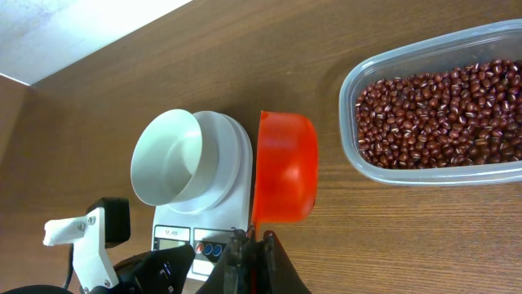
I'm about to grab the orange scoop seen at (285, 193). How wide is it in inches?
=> From the image, the width of the orange scoop seen at (285, 193) is estimated at 0.9 inches.
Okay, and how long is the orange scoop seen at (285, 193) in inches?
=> Physically, the orange scoop seen at (285, 193) is about 1.7 inches in length.
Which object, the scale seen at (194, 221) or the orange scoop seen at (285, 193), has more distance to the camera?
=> Of the scale seen at (194, 221) and the orange scoop seen at (285, 193), the one with the larger depth is the scale.
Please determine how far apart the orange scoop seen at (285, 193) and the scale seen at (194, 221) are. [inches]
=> The Euclidean distance from the orange scoop seen at (285, 193) to the scale seen at (194, 221) measures 10.9 inches.
